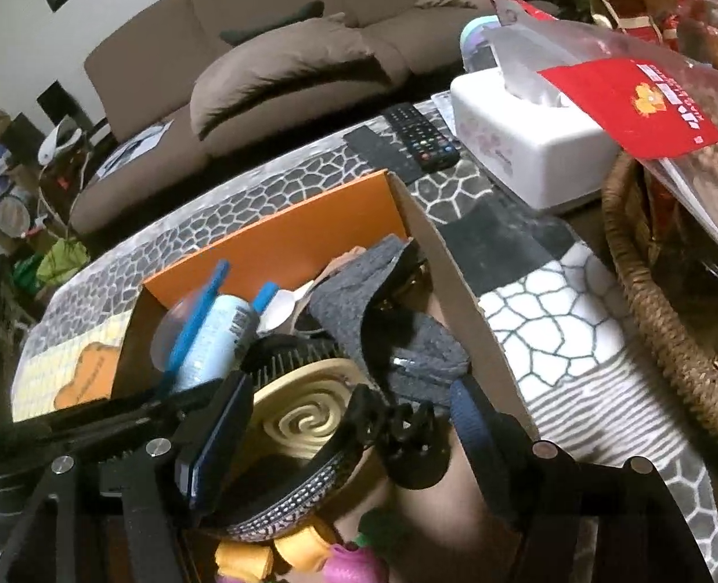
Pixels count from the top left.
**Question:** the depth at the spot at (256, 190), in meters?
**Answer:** Somewhere near 0.503 m.

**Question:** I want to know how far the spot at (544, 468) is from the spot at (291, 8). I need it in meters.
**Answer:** About 1.525 m apart.

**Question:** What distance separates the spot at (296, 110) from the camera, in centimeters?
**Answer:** Maybe 82.3 cm.

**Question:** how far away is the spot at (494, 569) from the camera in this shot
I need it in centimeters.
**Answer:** Somewhere near 15.4 cm.

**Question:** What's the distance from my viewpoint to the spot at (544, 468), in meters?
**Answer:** Estimated at 0.069 m.

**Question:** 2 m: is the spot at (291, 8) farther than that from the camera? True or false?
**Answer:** False.

